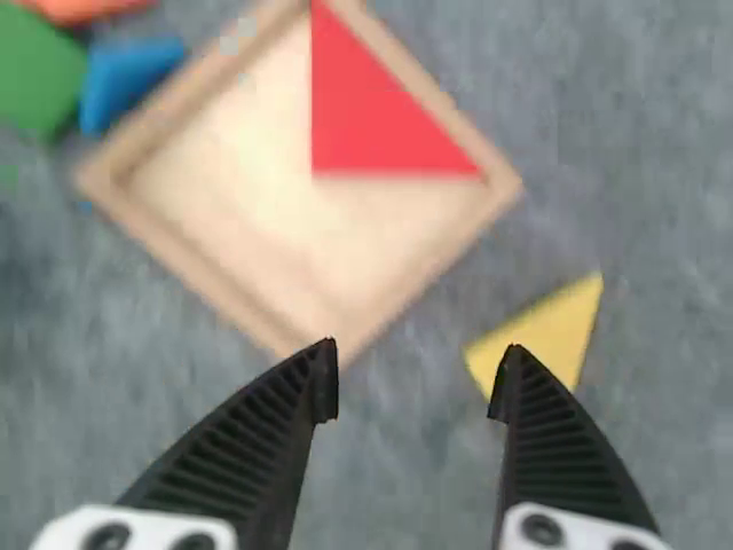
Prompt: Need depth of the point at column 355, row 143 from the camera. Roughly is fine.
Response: 0.20 m.

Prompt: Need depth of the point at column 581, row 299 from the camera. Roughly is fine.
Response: 0.22 m.

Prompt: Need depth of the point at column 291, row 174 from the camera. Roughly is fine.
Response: 0.21 m.

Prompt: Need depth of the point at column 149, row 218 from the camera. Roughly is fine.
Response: 0.20 m.

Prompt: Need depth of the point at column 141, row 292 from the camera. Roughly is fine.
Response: 0.20 m.

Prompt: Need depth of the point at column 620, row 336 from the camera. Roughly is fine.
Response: 0.23 m.

